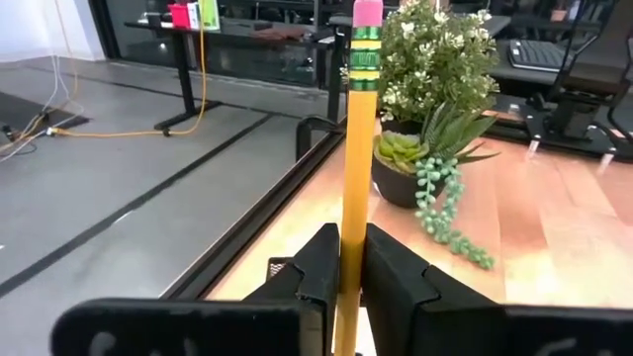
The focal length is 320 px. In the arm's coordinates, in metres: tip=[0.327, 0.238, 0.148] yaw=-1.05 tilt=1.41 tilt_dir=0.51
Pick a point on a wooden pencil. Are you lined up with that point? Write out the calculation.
Wooden pencil: pixel (357, 129)
Spot straight below the gripper: (349, 236)
Offset right in the image ~ -0.001 m
Offset up in the image ~ -0.008 m (measured parallel to the ground, though from here the point appears above the landing spot)
Image right, in the arm's axes = (cos(yaw), sin(yaw)) = (cos(-1.05), sin(-1.05)) = (0.498, -0.867)
Image up, in the arm's axes = (-sin(yaw), cos(yaw)) = (0.867, 0.498)
Move = offset right * image right + offset up * image up = -0.001 * (0.498, -0.867) + (-0.008) * (0.867, 0.498) = (-0.007, -0.003) m
Goal = tip + move = (0.327, 0.238) + (-0.007, -0.003) = (0.320, 0.235) m
Distance to move = sqrt((-0.007)**2 + (-0.003)**2) = 0.008 m
Lined up (within 0.02 m)? 0.008 < 0.02, so yes
